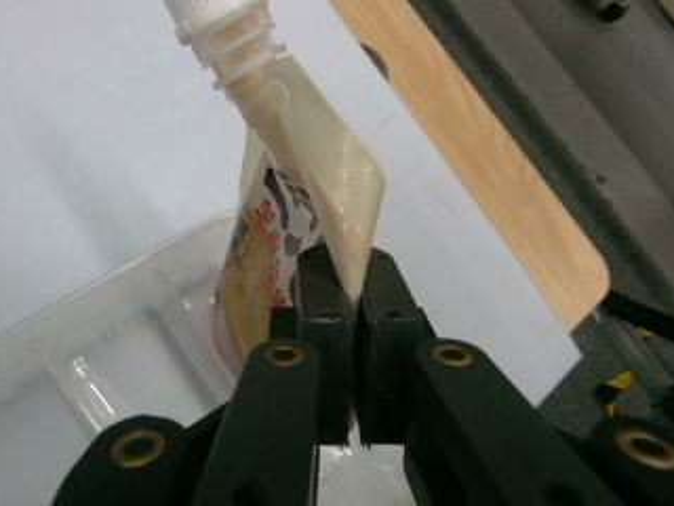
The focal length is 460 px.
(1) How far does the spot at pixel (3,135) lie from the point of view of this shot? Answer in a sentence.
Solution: The camera sees the spot at pixel (3,135) at a depth of 226 millimetres.
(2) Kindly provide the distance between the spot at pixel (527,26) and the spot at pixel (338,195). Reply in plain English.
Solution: Straight-line distance, the spot at pixel (527,26) to the spot at pixel (338,195): 1579 millimetres.
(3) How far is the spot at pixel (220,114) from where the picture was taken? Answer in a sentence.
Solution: The depth of the spot at pixel (220,114) is 273 millimetres.
